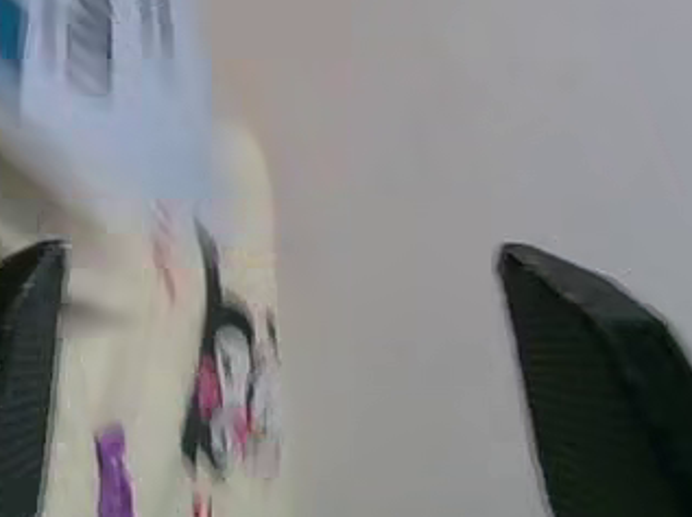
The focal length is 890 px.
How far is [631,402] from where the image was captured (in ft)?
0.279

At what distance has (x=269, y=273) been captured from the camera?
82.0 cm

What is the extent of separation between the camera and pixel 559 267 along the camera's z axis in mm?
113

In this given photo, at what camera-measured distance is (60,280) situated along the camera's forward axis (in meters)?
0.108

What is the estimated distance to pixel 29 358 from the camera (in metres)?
0.091

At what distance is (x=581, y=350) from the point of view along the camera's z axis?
9.9 cm

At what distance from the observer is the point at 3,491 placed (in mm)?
80

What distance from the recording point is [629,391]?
8.6 centimetres

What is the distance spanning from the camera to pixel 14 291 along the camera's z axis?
0.094 metres
